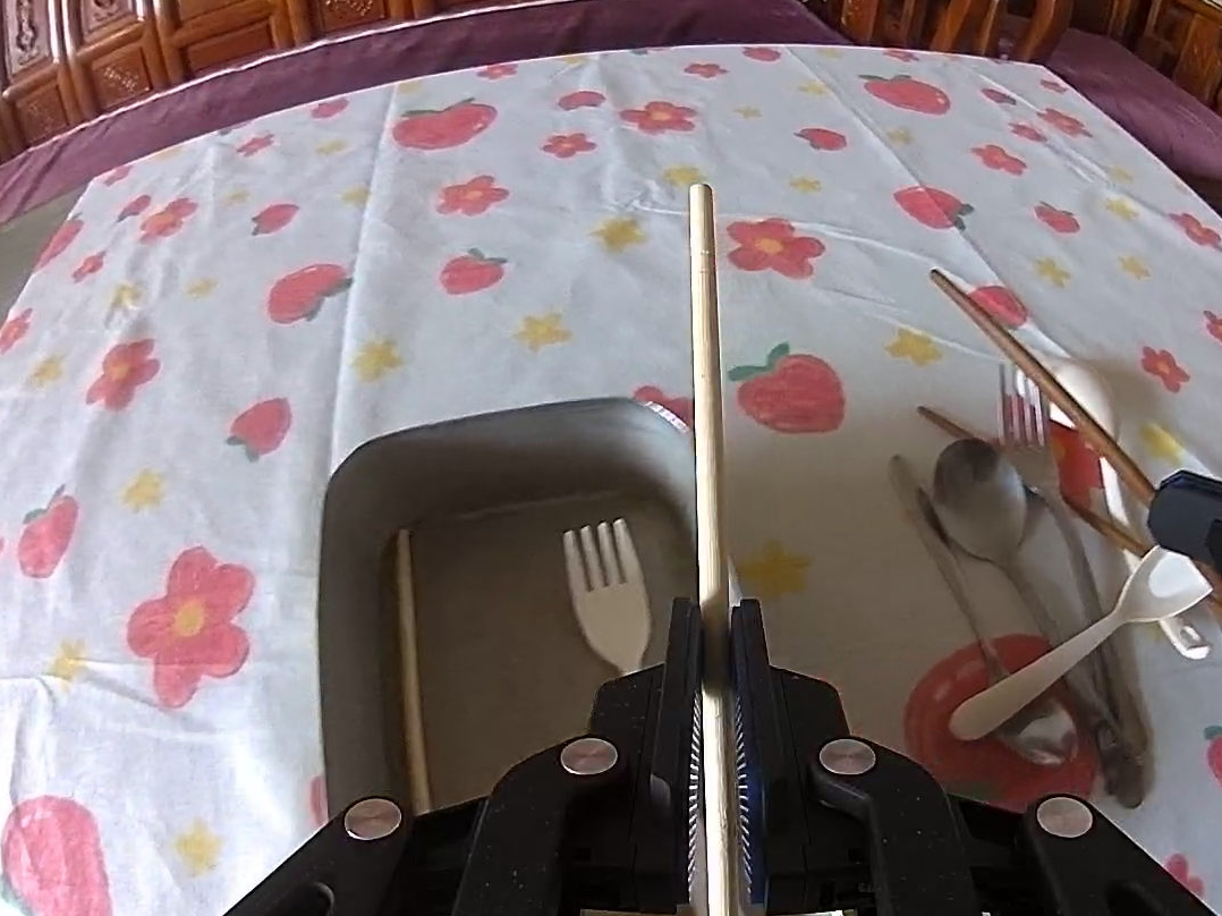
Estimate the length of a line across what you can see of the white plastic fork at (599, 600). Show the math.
Actual size ≈ 2.6 cm
Opposite edges: (573, 606), (646, 591)
Size in the image = √((646 − 573)² + (606 − 591)²) = 75 px
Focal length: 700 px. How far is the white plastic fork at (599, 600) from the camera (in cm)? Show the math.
Distance from the camera = focal length × actual size / size in the image = 700 × 2.6 / 75 = 24.3 cm
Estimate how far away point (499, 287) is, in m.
0.341
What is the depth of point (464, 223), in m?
0.374
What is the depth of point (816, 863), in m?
0.067
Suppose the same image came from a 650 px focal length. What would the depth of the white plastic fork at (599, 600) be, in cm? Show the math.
Distance from the camera = focal length × actual size / size in the image = 650 × 2.6 / 75 = 22.5 cm
